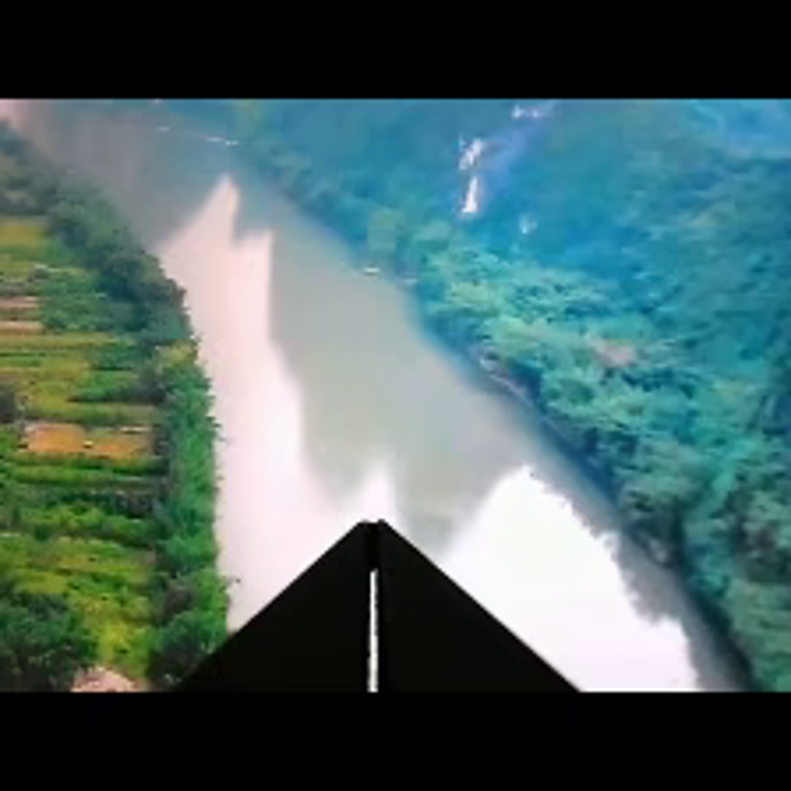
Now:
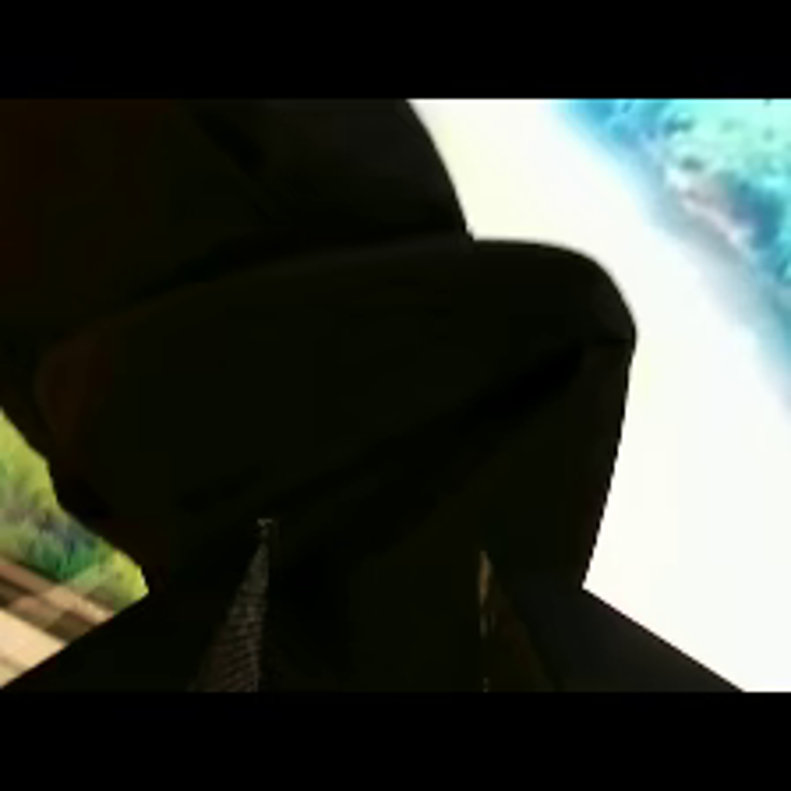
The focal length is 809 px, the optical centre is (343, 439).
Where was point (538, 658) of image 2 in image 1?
on the gripper
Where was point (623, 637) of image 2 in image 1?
on the gripper
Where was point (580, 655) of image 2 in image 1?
on the gripper
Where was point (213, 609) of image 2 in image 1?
on the gripper
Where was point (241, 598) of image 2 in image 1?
on the gripper
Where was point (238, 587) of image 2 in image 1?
on the gripper
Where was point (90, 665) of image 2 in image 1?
on the gripper
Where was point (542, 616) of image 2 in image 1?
on the gripper
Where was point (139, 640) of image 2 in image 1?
on the gripper
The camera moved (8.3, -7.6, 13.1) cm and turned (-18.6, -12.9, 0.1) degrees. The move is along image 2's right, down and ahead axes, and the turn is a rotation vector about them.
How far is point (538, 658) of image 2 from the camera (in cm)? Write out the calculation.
Match in image 1: it moves with the camera, so can't triangulate
Estimated depth ~ 12.4 cm
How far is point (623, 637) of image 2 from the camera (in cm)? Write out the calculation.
Match in image 1: it moves with the camera, so can't triangulate
Estimated depth ~ 12.0 cm
